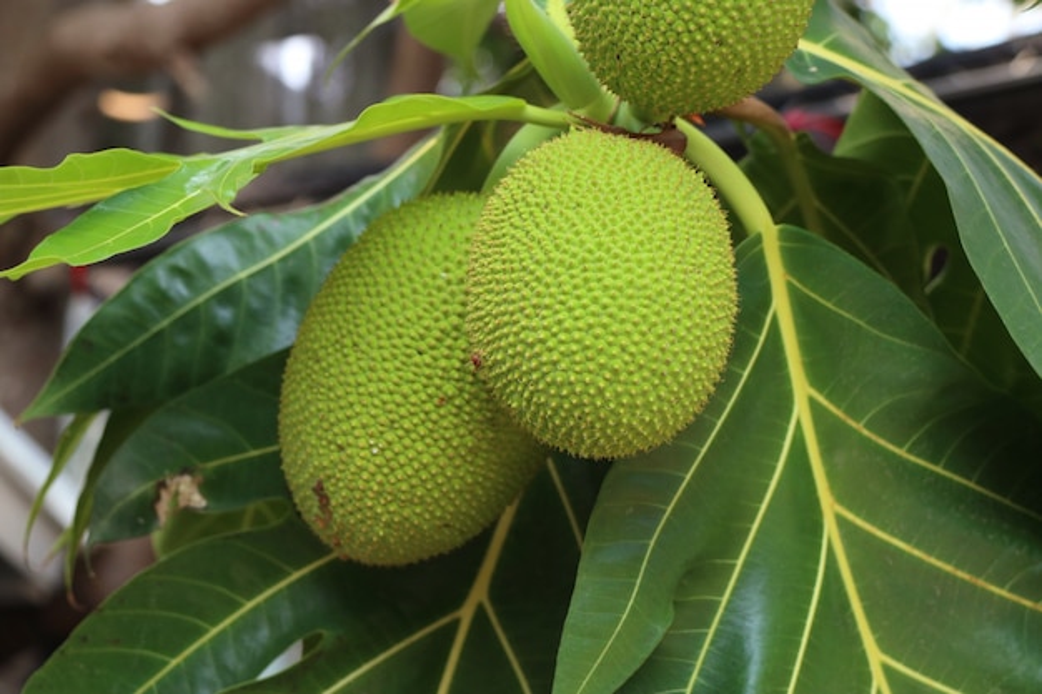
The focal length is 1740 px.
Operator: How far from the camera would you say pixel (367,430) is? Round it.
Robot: 30 inches.
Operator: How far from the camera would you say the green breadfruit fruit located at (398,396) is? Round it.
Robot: 30 inches.
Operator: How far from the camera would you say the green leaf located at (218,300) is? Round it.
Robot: 37 inches.
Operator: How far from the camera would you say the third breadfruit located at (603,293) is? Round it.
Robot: 28 inches.
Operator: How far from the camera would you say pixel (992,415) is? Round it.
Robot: 30 inches.
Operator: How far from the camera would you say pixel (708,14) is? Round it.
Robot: 28 inches.
